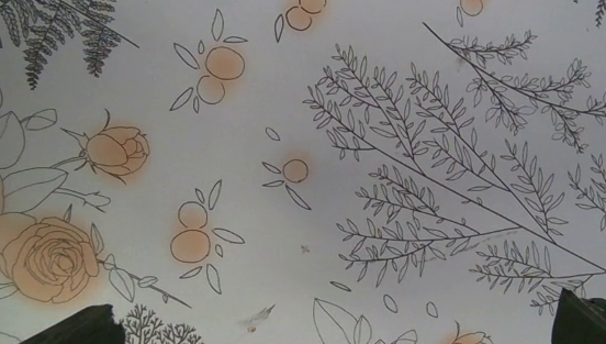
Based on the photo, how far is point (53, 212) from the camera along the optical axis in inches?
6.11

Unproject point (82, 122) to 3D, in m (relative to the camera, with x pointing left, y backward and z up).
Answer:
(0.070, -0.156, 0.016)

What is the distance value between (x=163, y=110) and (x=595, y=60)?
0.160 m

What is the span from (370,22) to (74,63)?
0.099 metres

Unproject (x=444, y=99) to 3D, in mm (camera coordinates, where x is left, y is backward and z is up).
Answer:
(-51, -166, 26)

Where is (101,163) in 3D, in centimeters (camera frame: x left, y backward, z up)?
(6.4, -15.6, 0.3)

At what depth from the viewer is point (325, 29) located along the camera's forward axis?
0.532ft

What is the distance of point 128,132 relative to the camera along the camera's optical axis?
0.157 meters

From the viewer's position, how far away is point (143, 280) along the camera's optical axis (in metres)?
0.157

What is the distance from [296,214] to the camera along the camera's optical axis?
0.161 meters

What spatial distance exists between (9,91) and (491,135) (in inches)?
6.37

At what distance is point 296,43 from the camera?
16.1 cm

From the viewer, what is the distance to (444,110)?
0.543 feet

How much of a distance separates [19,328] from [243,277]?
70mm

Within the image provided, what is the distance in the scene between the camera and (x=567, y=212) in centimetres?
17.0

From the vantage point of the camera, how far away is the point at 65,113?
0.155 m

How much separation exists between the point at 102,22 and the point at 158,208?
6.3 centimetres
